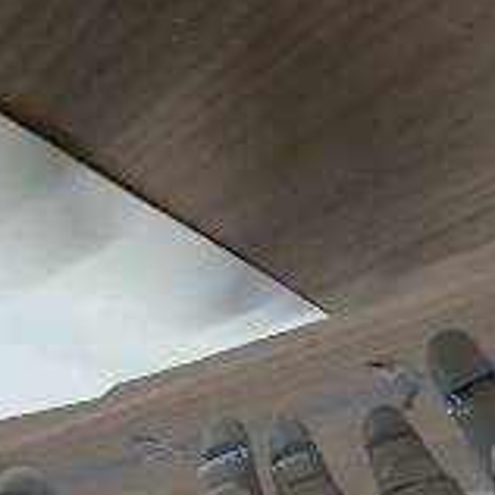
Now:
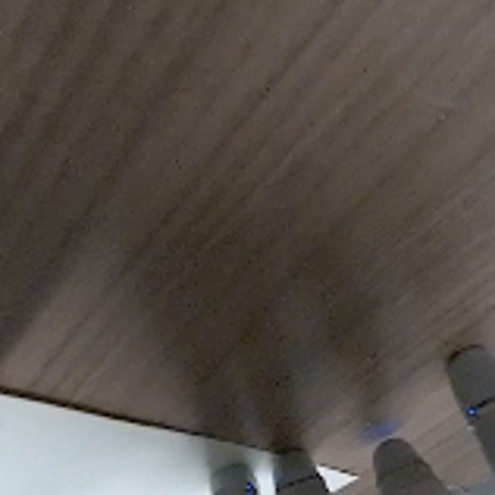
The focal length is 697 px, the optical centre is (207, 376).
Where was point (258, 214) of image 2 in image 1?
[271, 86]
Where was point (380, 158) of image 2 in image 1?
[387, 63]
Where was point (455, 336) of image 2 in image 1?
[429, 237]
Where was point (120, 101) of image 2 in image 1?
out of view
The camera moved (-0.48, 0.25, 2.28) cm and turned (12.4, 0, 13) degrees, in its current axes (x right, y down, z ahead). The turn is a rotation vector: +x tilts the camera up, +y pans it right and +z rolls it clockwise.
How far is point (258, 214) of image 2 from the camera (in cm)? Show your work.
Match in image 1: (271, 86)
Lens distortion: small, but non-square pixels can throw off triangulation
Depth ≈ 11.9 cm
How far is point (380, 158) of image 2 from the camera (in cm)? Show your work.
Match in image 1: (387, 63)
Lens distortion: small, but non-square pixels can throw off triangulation
Depth ≈ 11.5 cm
